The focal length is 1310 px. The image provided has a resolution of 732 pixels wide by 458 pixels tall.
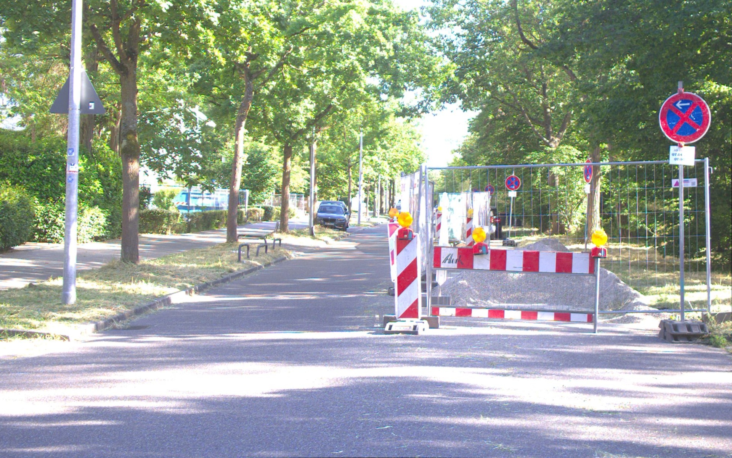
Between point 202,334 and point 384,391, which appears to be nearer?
point 384,391

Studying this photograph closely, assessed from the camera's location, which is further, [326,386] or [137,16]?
[137,16]

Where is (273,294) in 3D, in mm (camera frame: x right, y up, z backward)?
(-1590, -1224, -23119)

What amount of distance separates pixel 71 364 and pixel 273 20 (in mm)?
14885

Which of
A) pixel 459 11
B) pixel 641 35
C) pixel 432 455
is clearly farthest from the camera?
pixel 459 11

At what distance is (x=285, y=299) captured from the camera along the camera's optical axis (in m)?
21.4

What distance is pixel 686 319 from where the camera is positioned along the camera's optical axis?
1725 cm

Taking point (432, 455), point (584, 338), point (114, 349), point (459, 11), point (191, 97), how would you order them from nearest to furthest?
point (432, 455) < point (114, 349) < point (584, 338) < point (191, 97) < point (459, 11)

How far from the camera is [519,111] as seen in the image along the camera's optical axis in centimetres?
6836

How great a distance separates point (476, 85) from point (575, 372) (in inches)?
1644

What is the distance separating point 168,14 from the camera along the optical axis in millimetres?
24348

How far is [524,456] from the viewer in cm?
795

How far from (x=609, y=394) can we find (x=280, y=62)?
27.8 m

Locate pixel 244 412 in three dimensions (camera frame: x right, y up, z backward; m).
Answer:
(-0.89, -1.39, -9.69)

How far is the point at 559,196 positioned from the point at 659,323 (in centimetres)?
3732

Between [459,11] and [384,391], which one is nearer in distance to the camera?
[384,391]

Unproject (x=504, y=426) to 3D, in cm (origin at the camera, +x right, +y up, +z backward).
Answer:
(98, -139, -909)

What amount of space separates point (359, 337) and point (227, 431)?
6487 millimetres

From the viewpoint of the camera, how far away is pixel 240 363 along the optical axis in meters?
12.8

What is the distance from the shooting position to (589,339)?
15.5m

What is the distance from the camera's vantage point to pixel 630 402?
412 inches

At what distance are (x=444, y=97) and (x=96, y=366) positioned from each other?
38.9 m

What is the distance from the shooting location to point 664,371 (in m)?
12.4
